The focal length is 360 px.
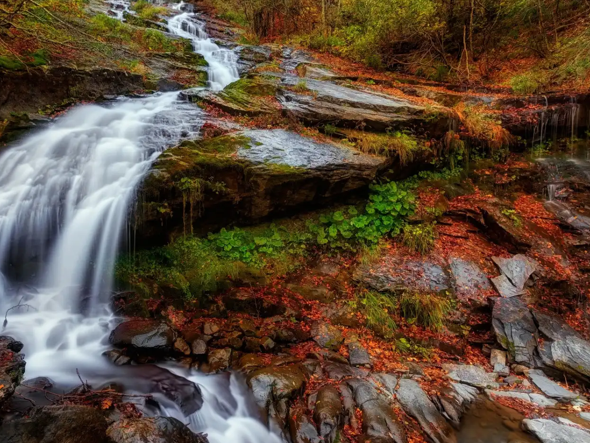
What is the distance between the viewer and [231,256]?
21.2ft

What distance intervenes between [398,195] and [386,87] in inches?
222

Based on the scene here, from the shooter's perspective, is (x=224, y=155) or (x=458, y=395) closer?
(x=458, y=395)

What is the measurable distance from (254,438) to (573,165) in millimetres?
9108

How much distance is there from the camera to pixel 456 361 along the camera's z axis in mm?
5666

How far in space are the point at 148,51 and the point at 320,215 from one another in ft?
31.8

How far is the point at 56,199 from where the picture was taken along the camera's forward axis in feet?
19.9

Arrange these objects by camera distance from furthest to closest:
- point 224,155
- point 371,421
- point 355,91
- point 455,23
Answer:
point 455,23 > point 355,91 > point 224,155 > point 371,421

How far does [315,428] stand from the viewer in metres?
4.14

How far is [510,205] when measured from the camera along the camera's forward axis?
825cm

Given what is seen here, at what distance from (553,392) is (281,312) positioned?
11.6 ft

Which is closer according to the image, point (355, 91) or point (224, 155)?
point (224, 155)

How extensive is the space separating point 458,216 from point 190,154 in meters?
5.43

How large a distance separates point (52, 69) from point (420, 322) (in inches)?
409

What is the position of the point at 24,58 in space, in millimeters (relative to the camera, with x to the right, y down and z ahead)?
(-6965, -4219, 8326)

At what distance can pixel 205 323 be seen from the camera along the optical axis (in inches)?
216

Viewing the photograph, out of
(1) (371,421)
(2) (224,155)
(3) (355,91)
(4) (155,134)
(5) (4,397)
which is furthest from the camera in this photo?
(3) (355,91)

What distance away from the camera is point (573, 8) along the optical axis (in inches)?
522

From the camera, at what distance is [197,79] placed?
1196 centimetres

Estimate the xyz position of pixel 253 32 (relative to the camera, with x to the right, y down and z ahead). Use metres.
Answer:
(-2.31, -9.75, 18.86)

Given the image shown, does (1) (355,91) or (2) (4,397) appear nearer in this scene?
(2) (4,397)

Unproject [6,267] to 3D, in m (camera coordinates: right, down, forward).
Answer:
(-4.85, 0.77, 5.35)

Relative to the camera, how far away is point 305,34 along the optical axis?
1823 cm
